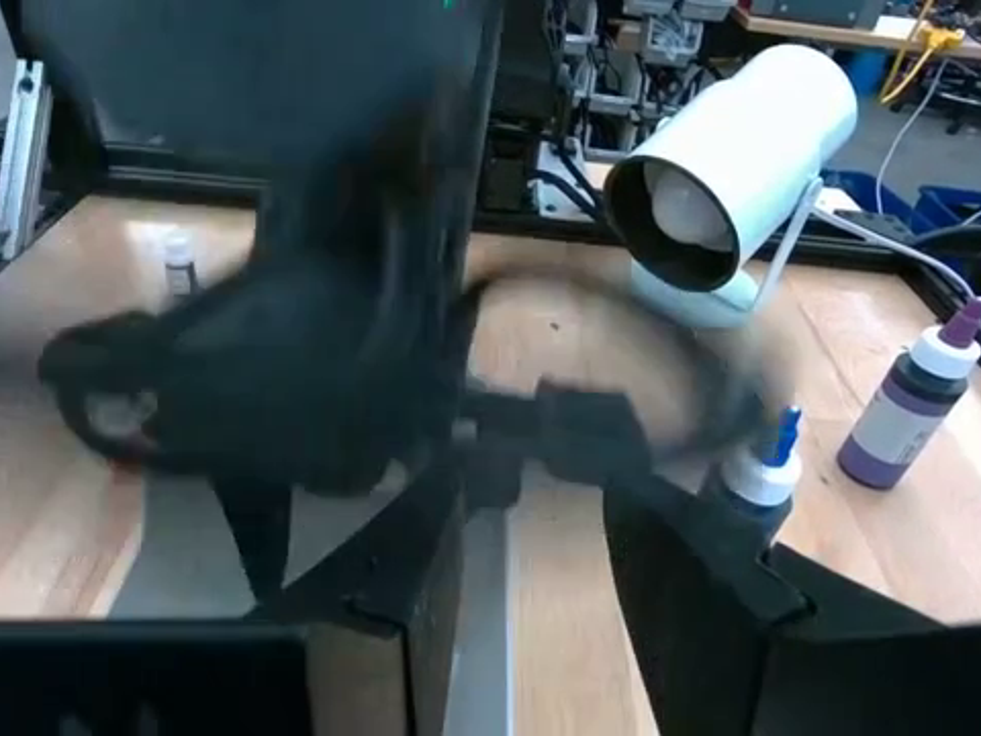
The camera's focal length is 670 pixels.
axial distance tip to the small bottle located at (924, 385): 8 inches
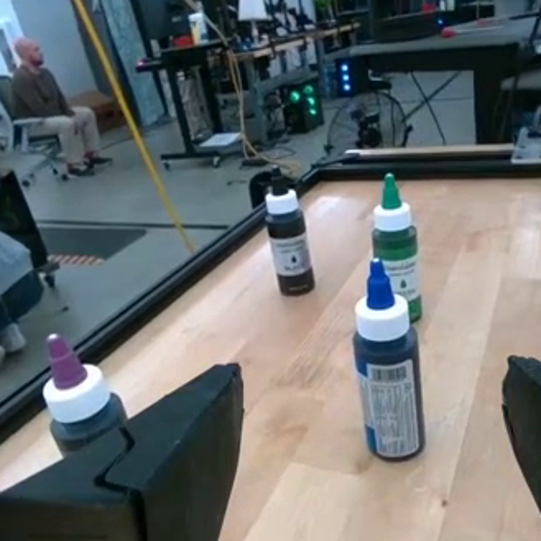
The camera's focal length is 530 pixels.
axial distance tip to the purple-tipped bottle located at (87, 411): 5 inches
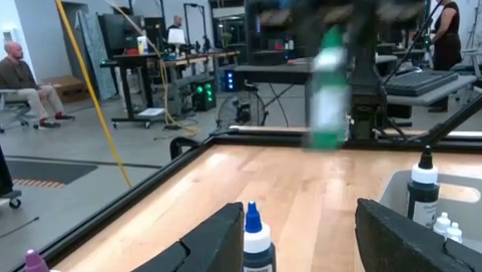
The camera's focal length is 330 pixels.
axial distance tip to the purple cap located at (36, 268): 3 inches
